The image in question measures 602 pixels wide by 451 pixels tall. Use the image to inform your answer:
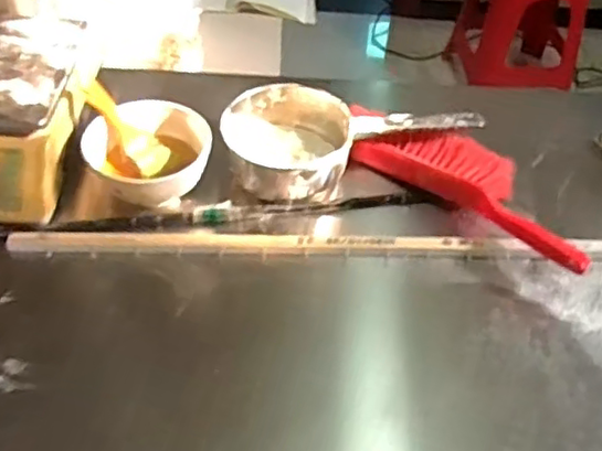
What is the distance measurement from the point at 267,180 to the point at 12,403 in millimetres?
393

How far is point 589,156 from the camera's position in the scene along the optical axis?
0.997 m

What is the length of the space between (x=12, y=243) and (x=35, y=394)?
0.719ft

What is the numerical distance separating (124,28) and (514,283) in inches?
37.03

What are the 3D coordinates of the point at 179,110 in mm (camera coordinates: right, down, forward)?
(-162, -154, 943)

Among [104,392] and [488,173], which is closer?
[104,392]

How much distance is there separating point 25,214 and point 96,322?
192 millimetres

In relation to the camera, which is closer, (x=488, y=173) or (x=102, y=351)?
(x=102, y=351)

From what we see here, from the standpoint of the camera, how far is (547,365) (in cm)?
76.1

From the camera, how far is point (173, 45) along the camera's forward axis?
1433mm

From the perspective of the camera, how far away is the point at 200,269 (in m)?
0.840

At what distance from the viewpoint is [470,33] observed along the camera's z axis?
2.579 m

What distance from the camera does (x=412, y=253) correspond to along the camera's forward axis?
0.866 metres

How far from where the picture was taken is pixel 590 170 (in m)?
0.980

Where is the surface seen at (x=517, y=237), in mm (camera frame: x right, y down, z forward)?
(261, 15, 830)

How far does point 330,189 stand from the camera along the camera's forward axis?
3.101ft

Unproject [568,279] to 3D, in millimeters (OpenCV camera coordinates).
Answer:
(333, 68, 853)

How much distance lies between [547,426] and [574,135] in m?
0.523

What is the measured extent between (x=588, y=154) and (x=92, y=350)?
2.383 feet

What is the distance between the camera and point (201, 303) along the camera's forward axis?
0.808 metres
